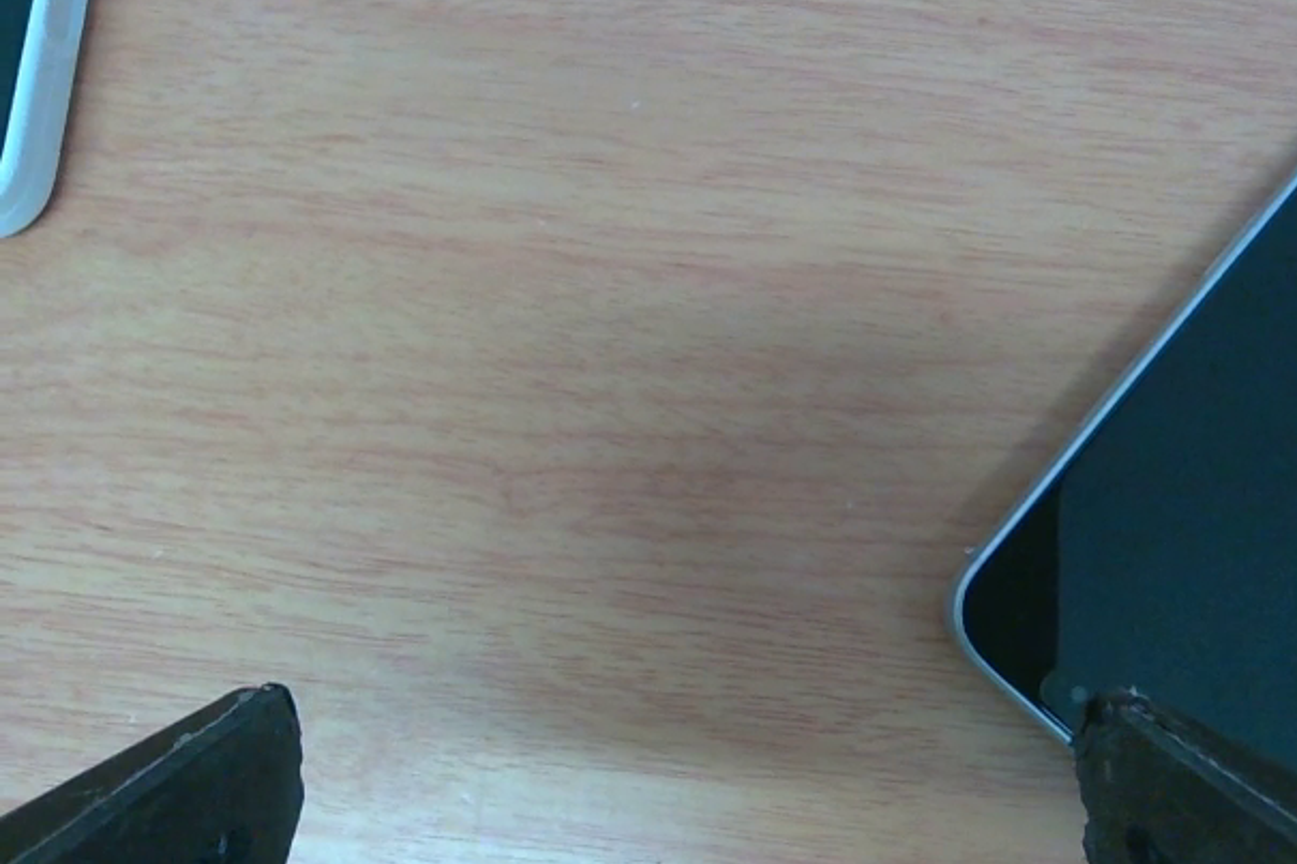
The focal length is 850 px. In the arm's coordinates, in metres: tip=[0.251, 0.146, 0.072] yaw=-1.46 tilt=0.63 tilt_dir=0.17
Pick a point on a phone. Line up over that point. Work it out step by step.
Phone: at (1184, 560)
Spot straight below the gripper: (701, 677)
Error right in the picture ≈ 0.087 m
Error up in the picture ≈ 0.021 m
Picture right, in the arm's axes = (cos(yaw), sin(yaw)) = (cos(-1.46), sin(-1.46)) = (0.111, -0.994)
Picture up, in the arm's axes = (-sin(yaw), cos(yaw)) = (0.994, 0.111)
Move = error right · picture right + error up · picture up = 0.087 · (0.111, -0.994) + 0.021 · (0.994, 0.111) = (0.031, -0.084) m
New position = tip + move = (0.251, 0.146) + (0.031, -0.084) = (0.282, 0.062) m
Distance to move = √(0.031² + (-0.084)²) = 0.090 m
Lined up before moving (within 0.02 m)? 0.090 ≥ 0.02, so no
